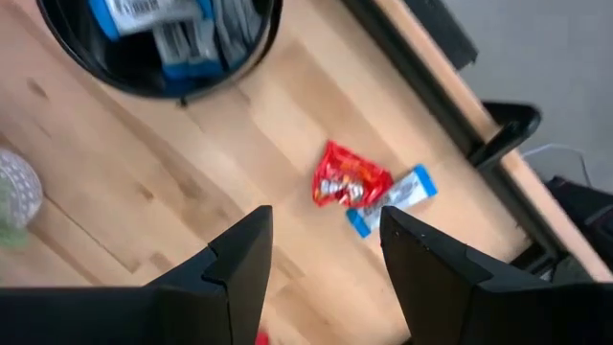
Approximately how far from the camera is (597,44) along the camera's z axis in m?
1.093

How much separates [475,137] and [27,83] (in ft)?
1.460

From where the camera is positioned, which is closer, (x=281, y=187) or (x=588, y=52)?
(x=281, y=187)

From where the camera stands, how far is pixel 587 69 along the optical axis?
3.641ft

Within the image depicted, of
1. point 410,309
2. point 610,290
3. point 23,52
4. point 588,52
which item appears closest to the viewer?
point 610,290

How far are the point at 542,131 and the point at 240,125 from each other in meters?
1.269

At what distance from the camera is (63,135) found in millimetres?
316

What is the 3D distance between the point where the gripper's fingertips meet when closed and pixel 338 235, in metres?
0.241

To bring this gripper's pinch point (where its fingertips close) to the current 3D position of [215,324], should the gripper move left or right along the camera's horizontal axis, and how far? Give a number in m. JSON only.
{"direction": "left", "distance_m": 0.025}

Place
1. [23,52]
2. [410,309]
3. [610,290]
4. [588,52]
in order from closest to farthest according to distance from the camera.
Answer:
[610,290] < [410,309] < [23,52] < [588,52]

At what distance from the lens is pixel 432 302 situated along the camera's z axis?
7.5 centimetres

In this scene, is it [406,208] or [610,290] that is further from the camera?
[406,208]

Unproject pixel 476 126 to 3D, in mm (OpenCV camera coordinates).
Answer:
(168, -43, 303)

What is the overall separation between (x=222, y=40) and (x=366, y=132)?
16.2 centimetres

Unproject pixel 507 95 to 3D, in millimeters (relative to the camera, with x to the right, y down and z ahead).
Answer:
(734, -272, 1119)

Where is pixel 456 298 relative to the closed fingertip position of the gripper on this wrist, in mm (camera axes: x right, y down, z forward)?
(22, 9, -44)

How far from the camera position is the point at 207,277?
60 millimetres

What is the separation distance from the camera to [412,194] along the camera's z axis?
31.4 cm

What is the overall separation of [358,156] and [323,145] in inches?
1.51

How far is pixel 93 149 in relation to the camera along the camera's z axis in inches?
12.57

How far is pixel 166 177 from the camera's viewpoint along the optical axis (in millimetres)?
327

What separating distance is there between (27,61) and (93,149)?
10.0 centimetres

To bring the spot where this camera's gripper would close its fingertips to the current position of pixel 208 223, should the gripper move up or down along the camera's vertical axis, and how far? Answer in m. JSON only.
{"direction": "down", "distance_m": 0.039}

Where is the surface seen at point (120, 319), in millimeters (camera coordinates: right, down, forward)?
(-20, 16, 33)

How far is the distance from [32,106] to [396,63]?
0.363 metres

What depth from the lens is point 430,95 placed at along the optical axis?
11.75 inches

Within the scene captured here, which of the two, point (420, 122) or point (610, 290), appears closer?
point (610, 290)
